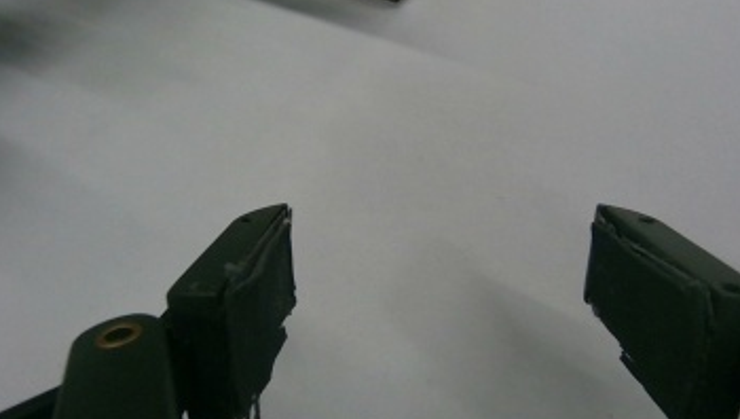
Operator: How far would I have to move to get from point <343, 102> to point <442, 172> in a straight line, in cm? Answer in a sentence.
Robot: A string stretched from point <343, 102> to point <442, 172> would measure 4.9 centimetres.
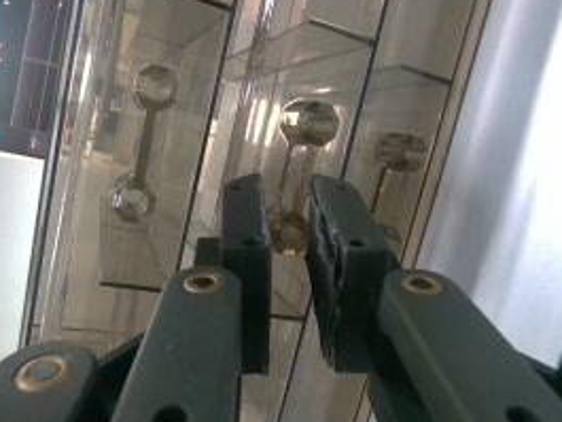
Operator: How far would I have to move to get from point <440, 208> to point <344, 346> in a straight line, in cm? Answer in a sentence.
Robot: A string stretched from point <440, 208> to point <344, 346> would measure 7.0 centimetres.
